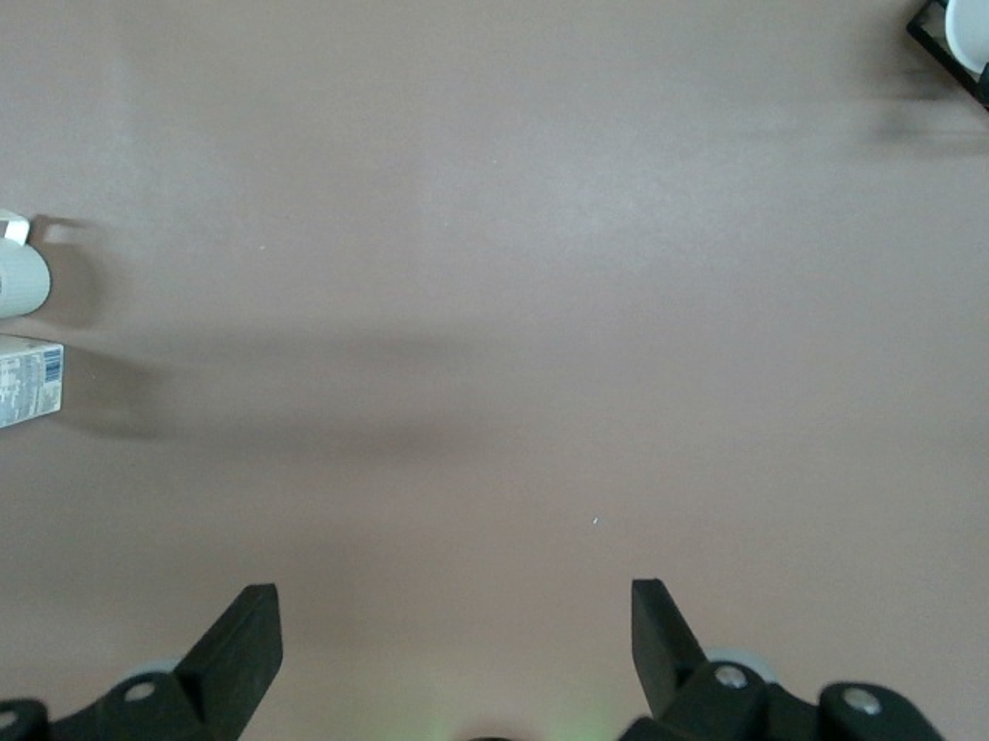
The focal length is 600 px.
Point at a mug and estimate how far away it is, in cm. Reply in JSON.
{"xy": [25, 278], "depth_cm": 56.0}
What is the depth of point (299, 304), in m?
0.592
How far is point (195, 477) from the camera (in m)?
0.630
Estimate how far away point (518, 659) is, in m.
0.663
